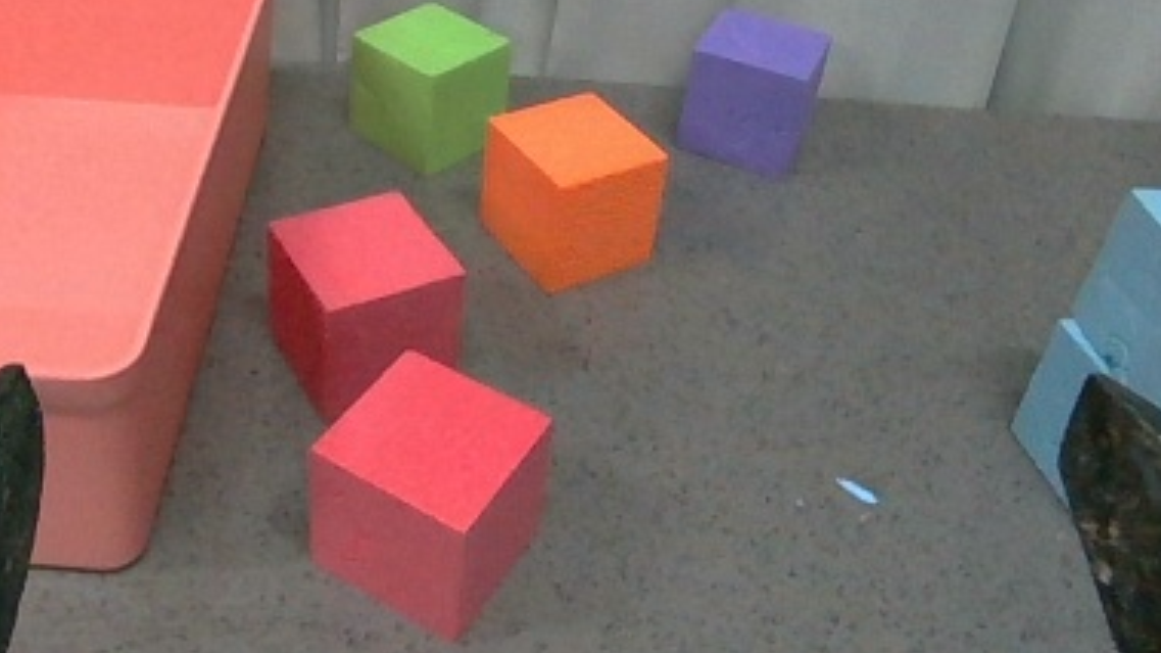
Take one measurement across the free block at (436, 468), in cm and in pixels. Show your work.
Actual size ≈ 8.2 cm
Endpoints: (365, 593), (486, 383)
Apparent size = √((486 - 365)² + (593 - 383)²) = 242 px
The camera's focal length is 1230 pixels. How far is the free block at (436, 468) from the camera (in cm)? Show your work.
Depth = focal length × actual size / apparent size = 1230 × 8.2 / 242 = 41.7 cm
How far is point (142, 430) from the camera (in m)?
0.390
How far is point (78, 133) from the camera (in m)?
0.653
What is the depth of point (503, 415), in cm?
41.3
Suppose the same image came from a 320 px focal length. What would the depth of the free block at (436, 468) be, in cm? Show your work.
Depth = focal length × actual size / apparent size = 320 × 8.2 / 242 = 10.8 cm
